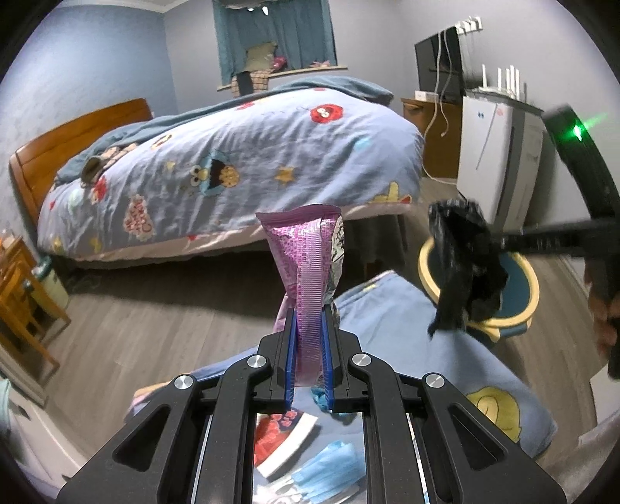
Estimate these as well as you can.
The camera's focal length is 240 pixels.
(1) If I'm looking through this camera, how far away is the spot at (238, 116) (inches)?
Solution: 21.6
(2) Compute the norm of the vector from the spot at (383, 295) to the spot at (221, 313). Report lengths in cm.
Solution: 52.5
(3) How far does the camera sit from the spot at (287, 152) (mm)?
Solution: 499
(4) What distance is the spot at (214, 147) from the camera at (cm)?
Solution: 53.5
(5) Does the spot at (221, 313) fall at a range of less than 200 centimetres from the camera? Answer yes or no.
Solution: Yes.
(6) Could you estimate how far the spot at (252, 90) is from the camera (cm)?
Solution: 234.7
